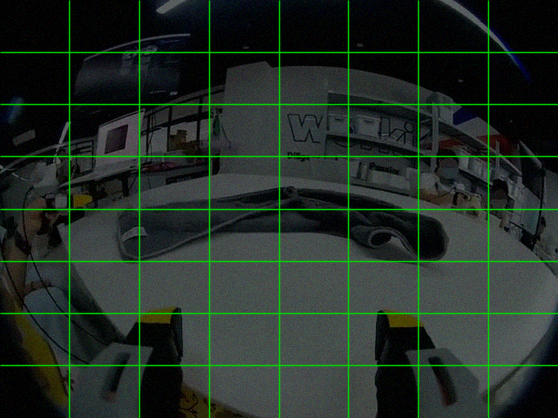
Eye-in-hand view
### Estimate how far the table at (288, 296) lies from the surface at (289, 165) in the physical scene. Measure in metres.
The straight-line distance between the surface at (289, 165) and the table at (288, 296) is 2.83 m.

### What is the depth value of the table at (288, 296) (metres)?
The table at (288, 296) sits 0.19 m from the camera.

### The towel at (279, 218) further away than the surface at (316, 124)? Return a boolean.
false

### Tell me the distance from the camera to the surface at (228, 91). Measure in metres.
The z-distance from the camera to the surface at (228, 91) is 2.40 m.

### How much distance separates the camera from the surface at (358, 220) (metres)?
The distance between the camera and the surface at (358, 220) comes out to 0.31 m.

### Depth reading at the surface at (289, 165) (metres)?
The surface at (289, 165) appears at a camera distance of 2.81 m.

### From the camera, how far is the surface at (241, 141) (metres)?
The distance between the camera and the surface at (241, 141) comes out to 2.72 m.

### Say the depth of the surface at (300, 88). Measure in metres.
The image puts the surface at (300, 88) at a depth of 2.32 m.

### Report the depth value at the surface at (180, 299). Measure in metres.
From the look of it, the surface at (180, 299) is 0.16 m from the camera.

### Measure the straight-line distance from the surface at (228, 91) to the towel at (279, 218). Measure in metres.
Taking depth into account, the surface at (228, 91) and the towel at (279, 218) are 3.15 m apart.

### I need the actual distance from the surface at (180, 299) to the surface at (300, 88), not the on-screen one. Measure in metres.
The actual distance between the surface at (180, 299) and the surface at (300, 88) is close to 3.15 m.

